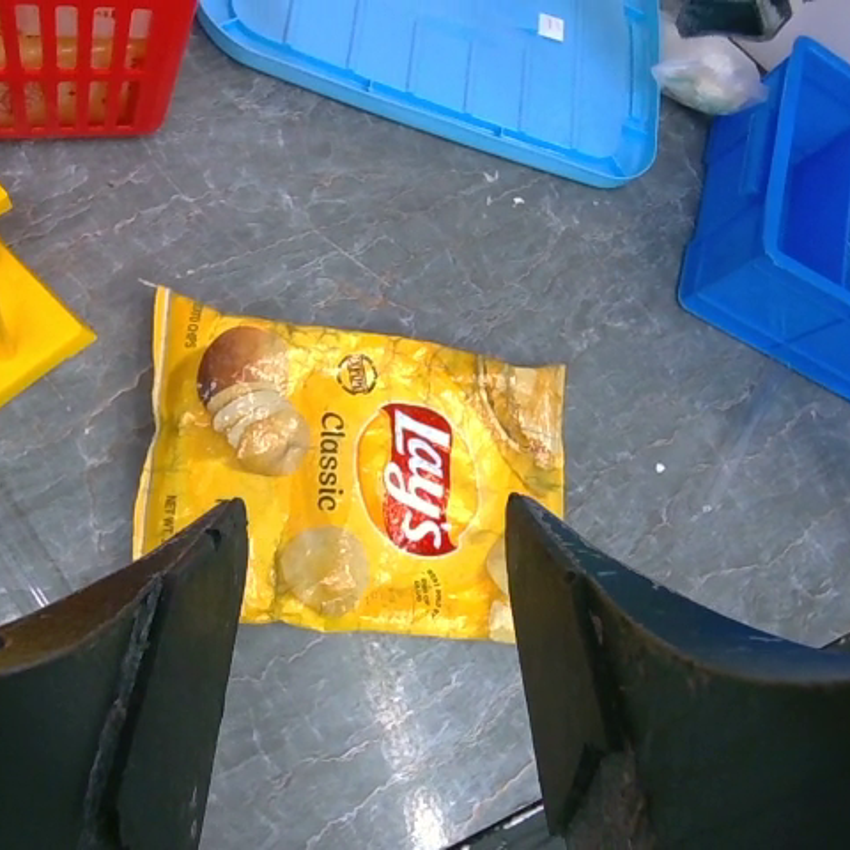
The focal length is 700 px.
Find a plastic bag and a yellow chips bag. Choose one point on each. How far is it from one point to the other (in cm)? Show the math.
Plastic bag: pixel (705, 71), depth ≈ 50.3 cm
Yellow chips bag: pixel (376, 452), depth ≈ 37.5 cm
Difference in the image plane ≈ 36.4 cm
Depth difference = 50.3 - 37.5 = 12.8 cm
Total distance = √(difference in the image plane² + depth difference²) = √(36.4² + 12.8²) = 38.6 cm
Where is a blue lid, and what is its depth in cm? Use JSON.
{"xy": [540, 84], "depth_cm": 49.4}
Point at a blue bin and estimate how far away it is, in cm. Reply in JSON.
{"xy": [843, 146], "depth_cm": 52.7}
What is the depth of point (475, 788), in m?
0.369
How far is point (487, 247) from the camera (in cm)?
45.5
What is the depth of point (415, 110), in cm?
44.4
